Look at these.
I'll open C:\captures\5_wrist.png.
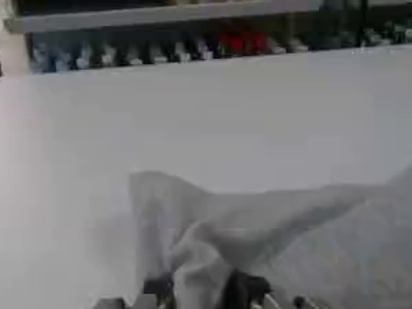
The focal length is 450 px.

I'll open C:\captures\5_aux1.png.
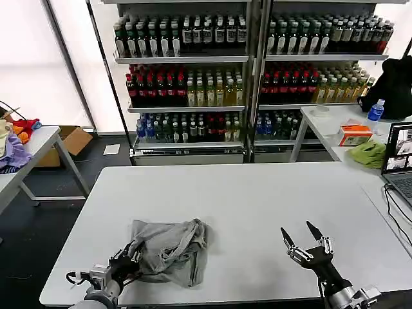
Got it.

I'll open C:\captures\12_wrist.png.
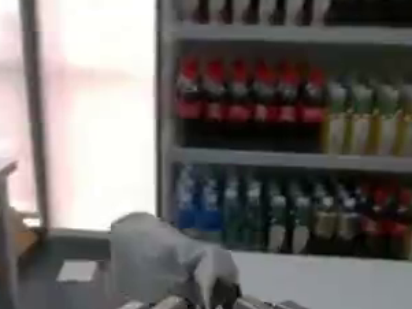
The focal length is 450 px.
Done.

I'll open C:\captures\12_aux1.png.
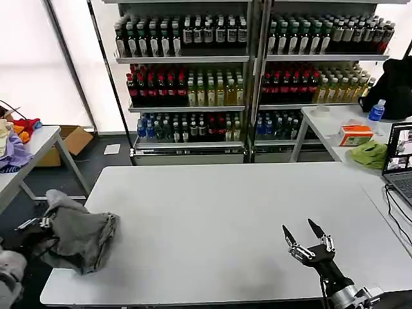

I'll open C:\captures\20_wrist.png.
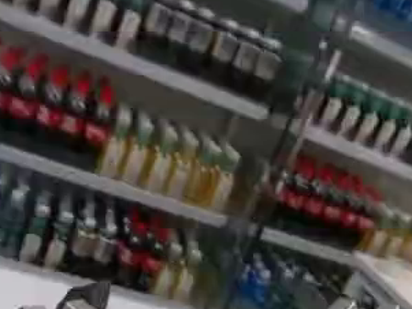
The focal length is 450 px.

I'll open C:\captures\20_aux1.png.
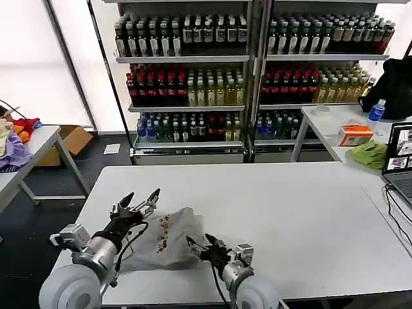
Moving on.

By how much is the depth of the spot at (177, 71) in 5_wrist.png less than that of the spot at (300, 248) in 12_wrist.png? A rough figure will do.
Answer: 0.86 m
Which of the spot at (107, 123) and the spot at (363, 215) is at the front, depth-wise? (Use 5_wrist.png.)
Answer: The spot at (363, 215)
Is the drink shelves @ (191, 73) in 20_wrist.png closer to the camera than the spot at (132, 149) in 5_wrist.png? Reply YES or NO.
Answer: NO
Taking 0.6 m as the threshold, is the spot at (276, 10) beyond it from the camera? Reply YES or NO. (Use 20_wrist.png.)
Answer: YES
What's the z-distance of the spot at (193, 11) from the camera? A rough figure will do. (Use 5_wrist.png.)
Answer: Approximately 1.27 m
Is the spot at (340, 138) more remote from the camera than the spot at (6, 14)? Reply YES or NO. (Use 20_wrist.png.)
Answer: YES
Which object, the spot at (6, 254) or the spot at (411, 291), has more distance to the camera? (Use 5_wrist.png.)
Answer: The spot at (6, 254)
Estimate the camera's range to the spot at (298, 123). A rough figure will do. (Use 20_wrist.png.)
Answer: Approximately 1.28 m
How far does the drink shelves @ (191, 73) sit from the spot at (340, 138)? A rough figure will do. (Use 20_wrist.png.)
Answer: Approximately 0.53 m
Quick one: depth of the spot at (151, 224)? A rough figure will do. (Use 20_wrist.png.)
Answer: Approximately 1.44 m
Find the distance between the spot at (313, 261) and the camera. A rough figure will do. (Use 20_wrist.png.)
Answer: Approximately 1.75 m
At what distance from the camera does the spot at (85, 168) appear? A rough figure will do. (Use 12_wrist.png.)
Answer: Approximately 2.06 m
